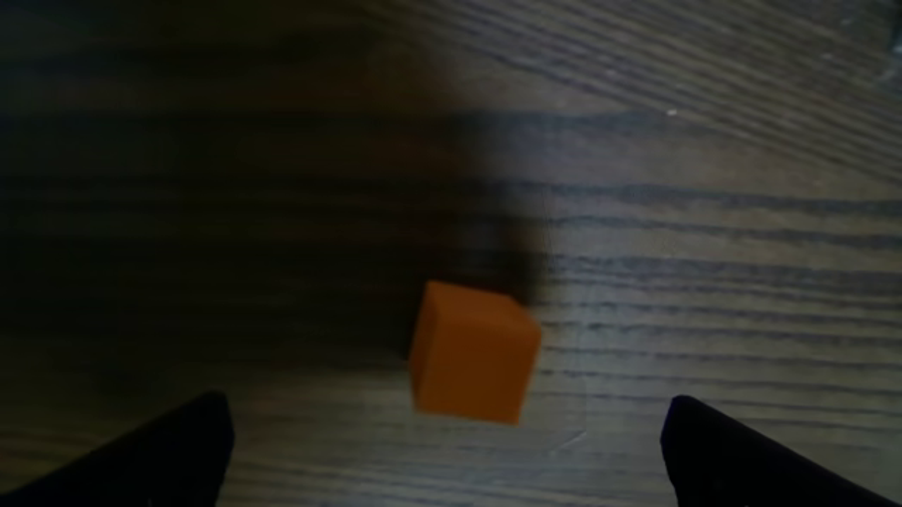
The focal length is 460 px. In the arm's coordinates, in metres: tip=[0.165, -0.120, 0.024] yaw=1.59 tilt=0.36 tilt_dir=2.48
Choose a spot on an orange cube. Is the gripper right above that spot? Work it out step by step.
Orange cube: at (477, 338)
Where the gripper would land: (434, 399)
Offset right in the picture ≈ 0.009 m
Offset up in the picture ≈ 0.015 m
Picture right, in the arm's axes = (cos(yaw), sin(yaw)) = (cos(1.59), sin(1.59)) = (-0.019, 1.000)
Picture up, in the arm's axes = (-sin(yaw), cos(yaw)) = (-1.000, -0.019)
Move = offset right × picture right + offset up × picture up = 0.009 × (-0.019, 1.000) + 0.015 × (-1.000, -0.019) = (-0.015, 0.009) m
Target = tip + move = (0.165, -0.120) + (-0.015, 0.009) = (0.150, -0.111) m
Distance to move = √((-0.015)² + 0.009²) = 0.017 m
Lined up (within 0.02 m)? 0.017 < 0.02, so yes
